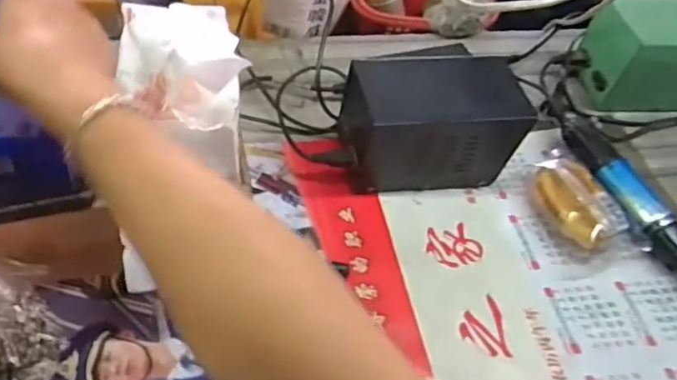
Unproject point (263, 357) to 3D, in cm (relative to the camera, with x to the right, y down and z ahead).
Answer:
(-3.0, 6.6, 24.4)

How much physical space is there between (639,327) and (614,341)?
32 millimetres

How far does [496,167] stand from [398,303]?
0.19 meters

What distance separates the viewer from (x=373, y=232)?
0.60m

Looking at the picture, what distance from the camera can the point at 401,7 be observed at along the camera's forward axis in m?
0.84

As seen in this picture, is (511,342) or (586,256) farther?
(586,256)

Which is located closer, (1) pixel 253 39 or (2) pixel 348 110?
(2) pixel 348 110

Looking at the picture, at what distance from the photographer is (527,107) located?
60.5 centimetres

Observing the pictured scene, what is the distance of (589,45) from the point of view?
0.79m

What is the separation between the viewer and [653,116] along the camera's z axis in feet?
2.58

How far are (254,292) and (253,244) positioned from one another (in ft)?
0.06

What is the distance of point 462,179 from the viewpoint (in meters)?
0.65

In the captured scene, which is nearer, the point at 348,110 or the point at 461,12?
the point at 348,110

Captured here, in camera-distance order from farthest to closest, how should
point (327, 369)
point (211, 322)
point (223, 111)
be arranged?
1. point (223, 111)
2. point (211, 322)
3. point (327, 369)

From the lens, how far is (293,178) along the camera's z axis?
0.62m

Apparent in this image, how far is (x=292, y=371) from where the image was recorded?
236 millimetres

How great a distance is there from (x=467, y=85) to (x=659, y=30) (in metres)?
0.32

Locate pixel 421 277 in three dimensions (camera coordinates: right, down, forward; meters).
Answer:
(0.074, 0.080, 0.575)

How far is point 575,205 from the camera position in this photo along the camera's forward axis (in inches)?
24.40

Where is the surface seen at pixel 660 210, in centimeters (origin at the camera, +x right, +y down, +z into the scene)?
(31.4, 1.8, 63.7)

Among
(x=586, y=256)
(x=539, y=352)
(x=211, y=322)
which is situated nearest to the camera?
(x=211, y=322)

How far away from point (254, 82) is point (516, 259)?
333 mm

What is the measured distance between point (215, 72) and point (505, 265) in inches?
13.45
